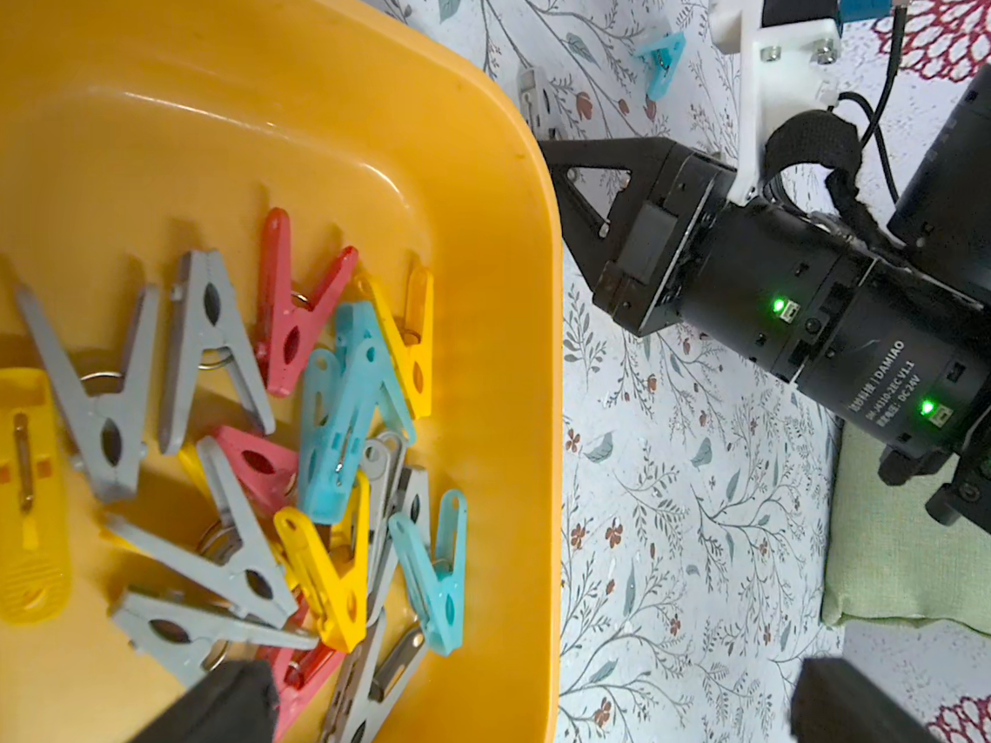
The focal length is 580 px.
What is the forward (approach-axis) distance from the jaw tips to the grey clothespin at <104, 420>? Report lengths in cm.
roughly 6.8 cm
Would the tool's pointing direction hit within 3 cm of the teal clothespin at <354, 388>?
no
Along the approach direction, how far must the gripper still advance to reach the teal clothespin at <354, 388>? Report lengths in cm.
roughly 11.0 cm
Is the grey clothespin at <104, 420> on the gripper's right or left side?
left
